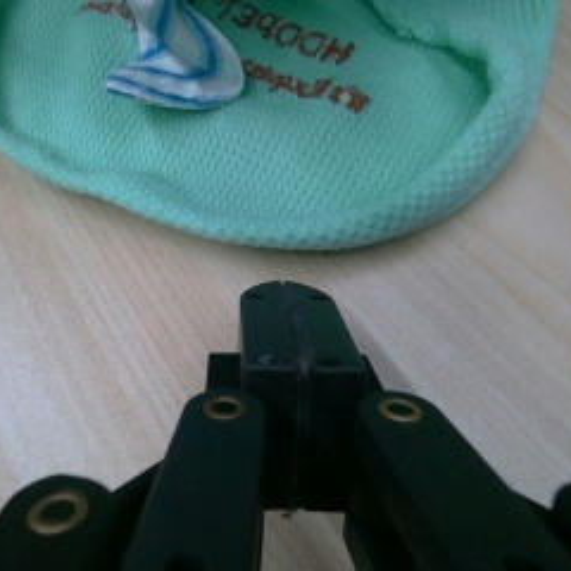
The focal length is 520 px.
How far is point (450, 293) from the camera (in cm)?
11.7
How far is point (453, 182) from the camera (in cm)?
12.1
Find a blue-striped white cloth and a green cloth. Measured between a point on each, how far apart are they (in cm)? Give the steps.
Blue-striped white cloth: pixel (186, 77), depth ≈ 13.4 cm
Green cloth: pixel (372, 127), depth ≈ 13.4 cm
Difference across the image ≈ 5.0 cm
Depth difference = 13.4 - 13.4 = 0.0 cm
Distance = √(difference across the image² + depth difference²) = √(5.0² + 0.0²) = 5.0 cm
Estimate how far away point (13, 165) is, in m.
0.143
